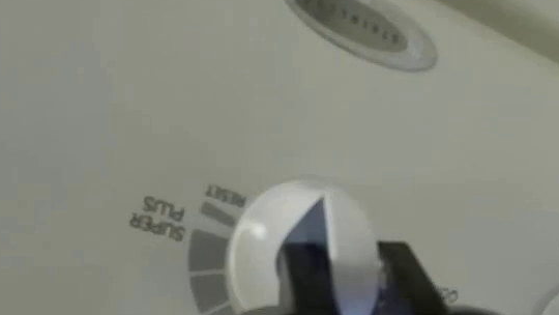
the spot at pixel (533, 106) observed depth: 0.231 m.
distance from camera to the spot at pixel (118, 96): 0.168 m.
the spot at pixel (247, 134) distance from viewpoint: 0.182 m.
